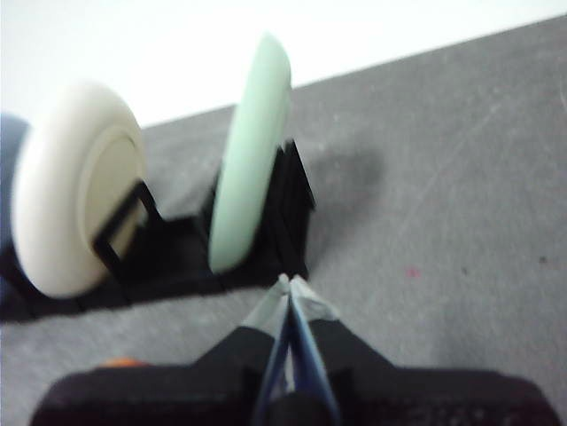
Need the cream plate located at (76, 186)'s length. 7 in
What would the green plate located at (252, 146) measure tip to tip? 7 in
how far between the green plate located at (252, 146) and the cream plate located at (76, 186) 6 in
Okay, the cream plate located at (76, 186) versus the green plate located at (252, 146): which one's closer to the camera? the green plate
